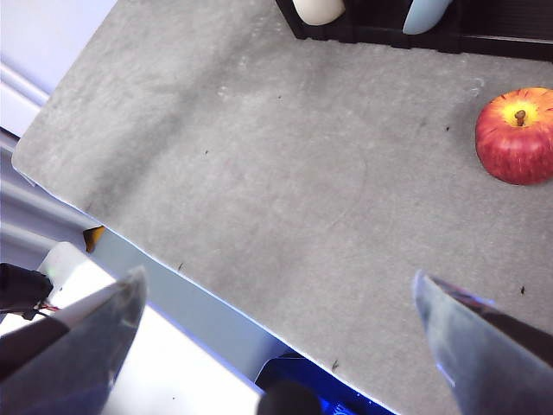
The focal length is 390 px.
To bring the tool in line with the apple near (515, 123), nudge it right.
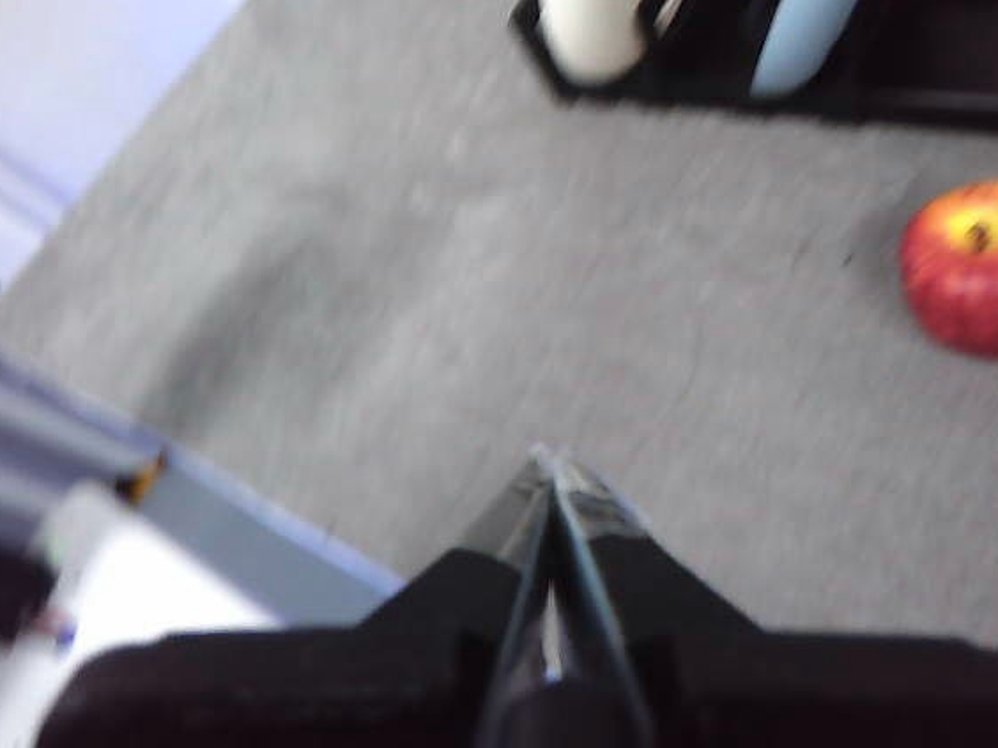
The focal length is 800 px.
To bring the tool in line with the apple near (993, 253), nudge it right.
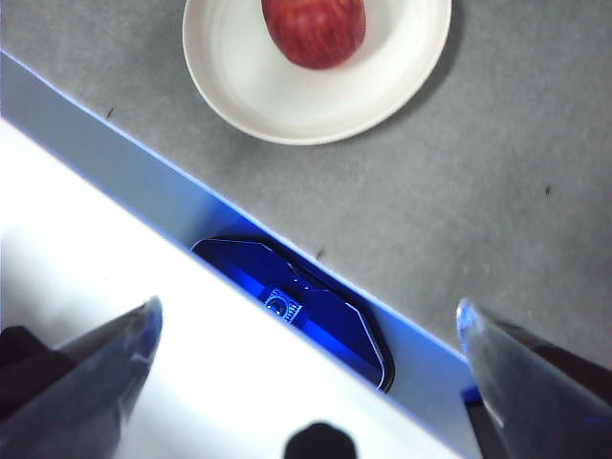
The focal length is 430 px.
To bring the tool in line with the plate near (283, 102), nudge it left.
